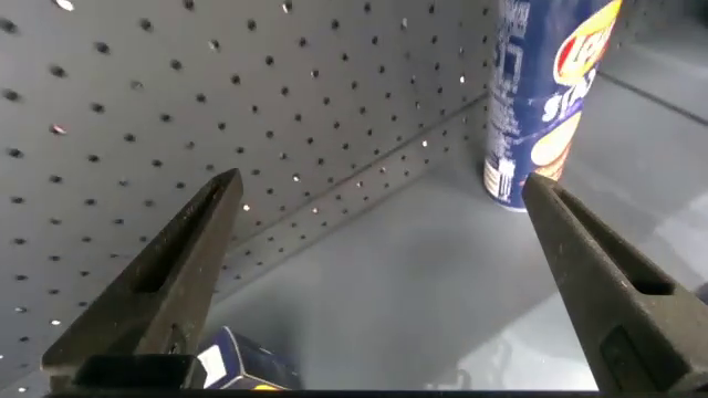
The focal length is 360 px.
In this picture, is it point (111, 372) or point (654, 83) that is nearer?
point (111, 372)

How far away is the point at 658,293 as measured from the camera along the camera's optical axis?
0.08 m

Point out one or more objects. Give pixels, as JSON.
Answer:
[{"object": "chip can", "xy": [541, 100]}]

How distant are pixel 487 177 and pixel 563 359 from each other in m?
0.16

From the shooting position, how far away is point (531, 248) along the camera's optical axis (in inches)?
11.97

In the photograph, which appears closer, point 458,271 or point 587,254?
point 587,254

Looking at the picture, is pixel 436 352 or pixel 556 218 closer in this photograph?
pixel 556 218

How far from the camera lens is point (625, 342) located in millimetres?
81

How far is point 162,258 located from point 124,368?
30mm

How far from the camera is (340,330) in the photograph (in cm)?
30.3

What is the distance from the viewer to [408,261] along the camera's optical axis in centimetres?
32.2

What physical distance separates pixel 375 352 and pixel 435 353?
46 mm

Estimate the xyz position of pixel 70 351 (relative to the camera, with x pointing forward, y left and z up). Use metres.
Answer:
(0.065, 0.052, -0.027)

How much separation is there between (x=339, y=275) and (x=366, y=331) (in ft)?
0.18

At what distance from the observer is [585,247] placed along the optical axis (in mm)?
96

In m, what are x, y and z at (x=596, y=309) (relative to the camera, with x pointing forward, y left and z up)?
(0.091, -0.061, -0.026)

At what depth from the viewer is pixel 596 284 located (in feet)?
0.30

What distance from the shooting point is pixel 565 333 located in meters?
0.27
